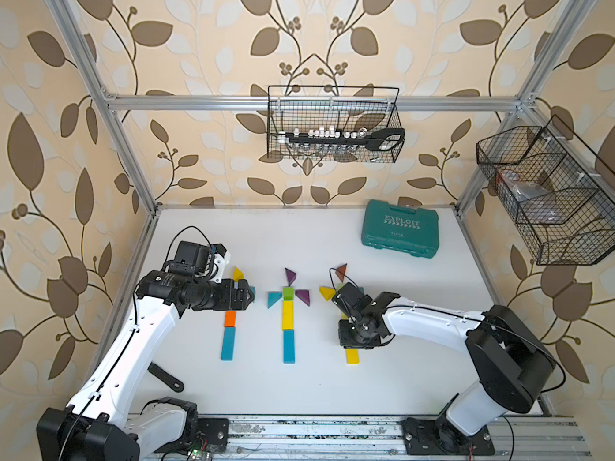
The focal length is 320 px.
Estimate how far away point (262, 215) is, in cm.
122.1
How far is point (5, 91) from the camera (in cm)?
62.8
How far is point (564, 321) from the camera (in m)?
0.808
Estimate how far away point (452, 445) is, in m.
0.654
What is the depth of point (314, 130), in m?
0.813
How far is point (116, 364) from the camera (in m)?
0.439
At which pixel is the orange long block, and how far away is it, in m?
(230, 317), 0.949 m
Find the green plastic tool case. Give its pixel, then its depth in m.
(385, 226), 1.109 m
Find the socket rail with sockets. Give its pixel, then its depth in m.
(383, 139), 0.837 m
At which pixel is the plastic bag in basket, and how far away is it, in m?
(539, 204), 0.713 m
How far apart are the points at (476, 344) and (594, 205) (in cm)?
50.4
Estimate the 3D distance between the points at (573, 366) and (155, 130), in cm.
130.6
